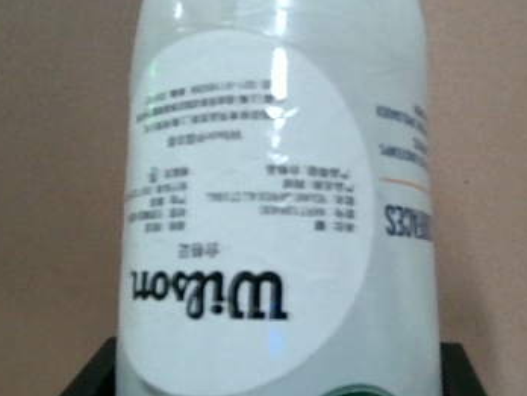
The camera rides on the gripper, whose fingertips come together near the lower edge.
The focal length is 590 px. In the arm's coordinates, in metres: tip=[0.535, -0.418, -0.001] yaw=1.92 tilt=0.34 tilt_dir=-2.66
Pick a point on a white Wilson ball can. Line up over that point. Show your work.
White Wilson ball can: at (280, 216)
Going straight down, the gripper lands at: (286, 383)
Gap right in the image ≈ 0.008 m
Gap up in the image ≈ 0.036 m
Image right, in the arm's axes = (cos(yaw), sin(yaw)) = (cos(1.92), sin(1.92)) = (-0.342, 0.940)
Image up, in the arm's axes = (-sin(yaw), cos(yaw)) = (-0.940, -0.342)
Move = gap right · image right + gap up · image up = 0.008 · (-0.342, 0.940) + 0.036 · (-0.940, -0.342) = (-0.037, -0.005) m
Target = tip + move = (0.535, -0.418) + (-0.037, -0.005) = (0.498, -0.423) m
Length of the move = √((-0.037)² + (-0.005)²) = 0.037 m
Lined up before the move (within 0.02 m)? 0.037 ≥ 0.02, so no
